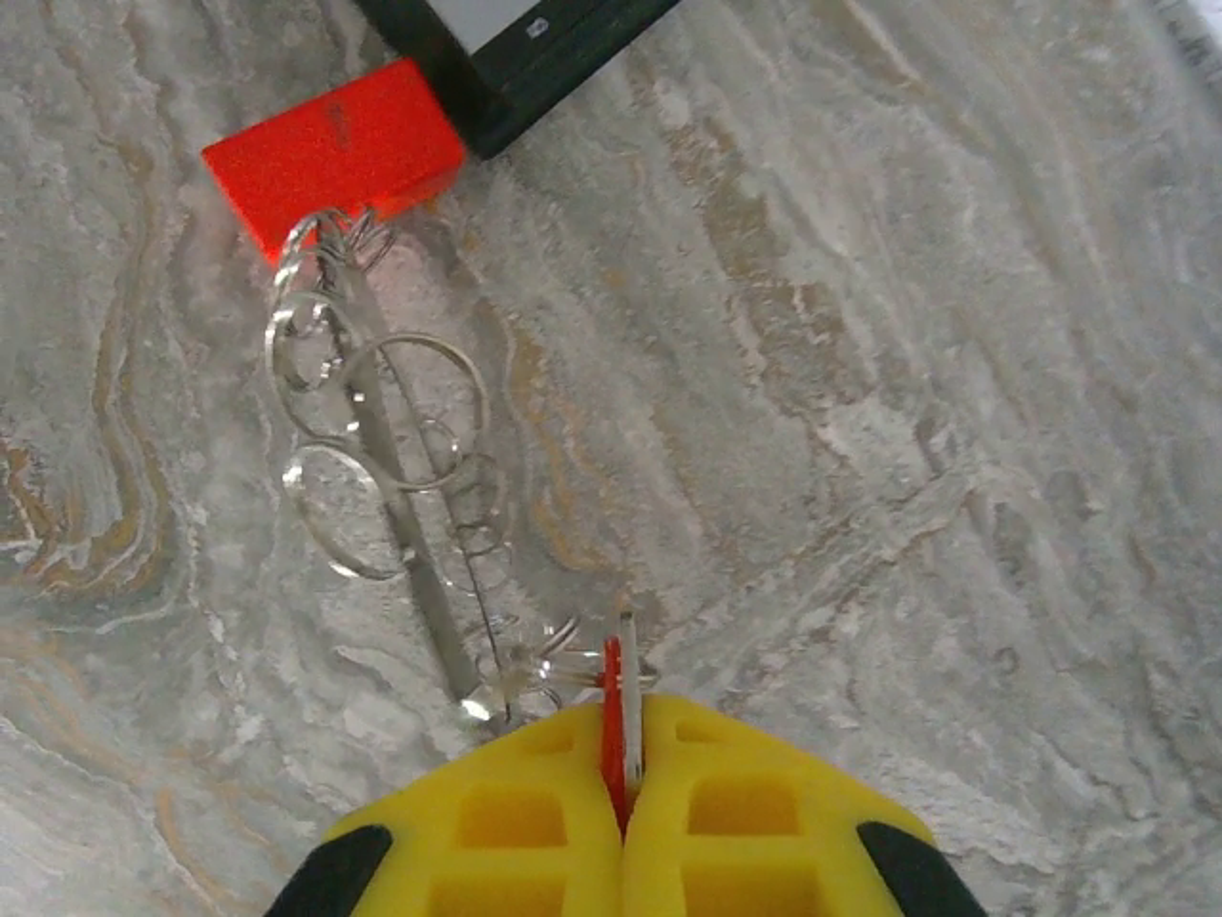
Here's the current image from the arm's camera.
Find the depth of the red block at (375, 144). (Unit: cm)
=> approximately 19.5 centimeters
Estimate the physical length of the red block at (375, 144) from the picture. (Unit: cm)
=> approximately 5.9 centimeters
